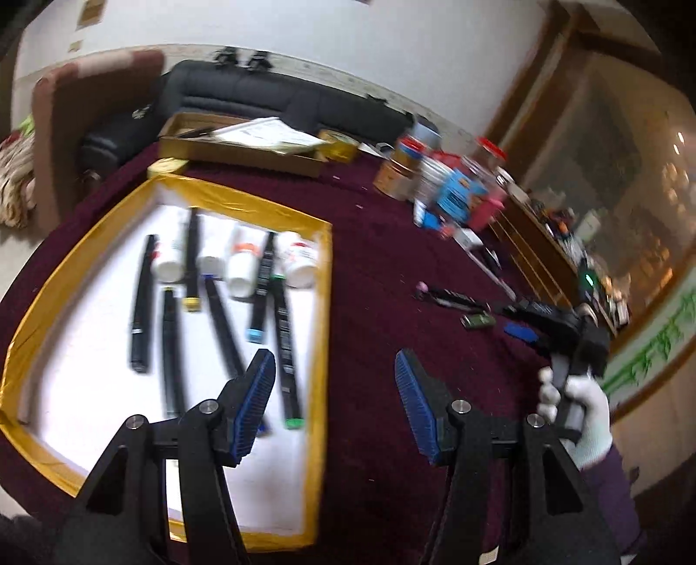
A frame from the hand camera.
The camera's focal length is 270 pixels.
- How far is the surface at column 403, row 494 located from the surface at column 470, row 438? Measure in inches.
- Just about 6.3 inches.
- Work out how far the surface at column 344, row 104 is from the camera's viewpoint. Measure in inches.
- 50.7 inches, roughly.
- How far is the surface at column 390, row 473 from the surface at column 344, row 104? Measure in inches.
- Approximately 64.1 inches.
- Could you estimate how far the surface at column 470, row 438 is from the camera? Measure in inches.
- Around 2.4 inches.
